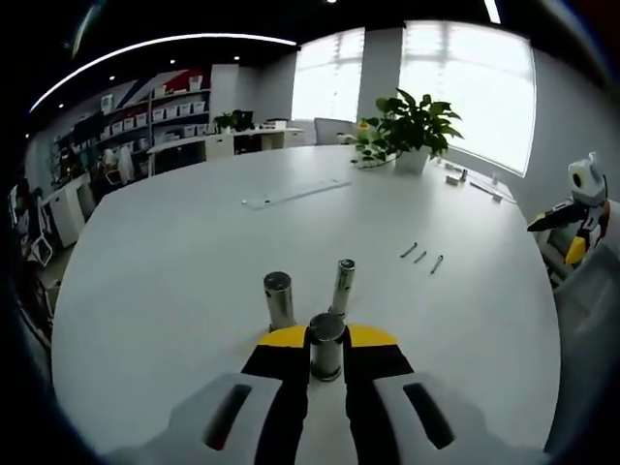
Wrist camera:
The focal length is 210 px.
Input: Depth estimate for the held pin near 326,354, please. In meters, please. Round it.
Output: It's 0.11 m away.
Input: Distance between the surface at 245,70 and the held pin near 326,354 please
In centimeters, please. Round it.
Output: The distance is about 625 cm.
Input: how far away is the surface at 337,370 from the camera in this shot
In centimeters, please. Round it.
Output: Depth: 13 cm.
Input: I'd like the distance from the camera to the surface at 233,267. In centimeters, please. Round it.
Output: 23 cm.
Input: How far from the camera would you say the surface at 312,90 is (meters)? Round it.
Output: Depth: 3.21 m.
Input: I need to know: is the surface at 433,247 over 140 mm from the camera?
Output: Yes
